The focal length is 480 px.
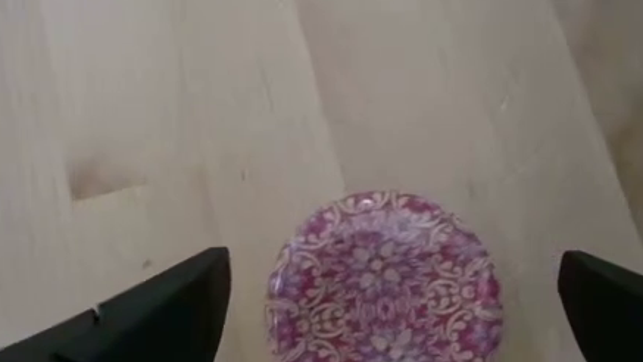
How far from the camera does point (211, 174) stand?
172 millimetres

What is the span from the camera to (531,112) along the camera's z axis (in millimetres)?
167

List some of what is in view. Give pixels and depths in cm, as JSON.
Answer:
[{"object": "small round pink holder", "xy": [386, 314], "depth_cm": 12.1}]

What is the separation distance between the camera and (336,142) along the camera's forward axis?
0.561 feet

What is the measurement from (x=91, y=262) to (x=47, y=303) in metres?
0.020

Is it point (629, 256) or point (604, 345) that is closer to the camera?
point (604, 345)

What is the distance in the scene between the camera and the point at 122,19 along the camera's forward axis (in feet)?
0.615

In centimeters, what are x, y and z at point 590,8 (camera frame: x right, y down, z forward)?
(10.2, -6.5, 17.4)

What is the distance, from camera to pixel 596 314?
88 millimetres

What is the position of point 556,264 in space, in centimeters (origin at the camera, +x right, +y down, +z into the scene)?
(8.0, 2.8, 15.6)

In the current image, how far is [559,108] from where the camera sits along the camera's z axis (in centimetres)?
16.7

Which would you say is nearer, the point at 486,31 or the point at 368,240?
the point at 368,240

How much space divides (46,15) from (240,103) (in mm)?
85

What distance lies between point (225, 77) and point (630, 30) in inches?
5.97

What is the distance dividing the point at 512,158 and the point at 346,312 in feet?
0.281

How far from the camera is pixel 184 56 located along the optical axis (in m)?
0.182

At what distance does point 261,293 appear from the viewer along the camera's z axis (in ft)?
0.533

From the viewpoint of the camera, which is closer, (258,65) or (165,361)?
(165,361)
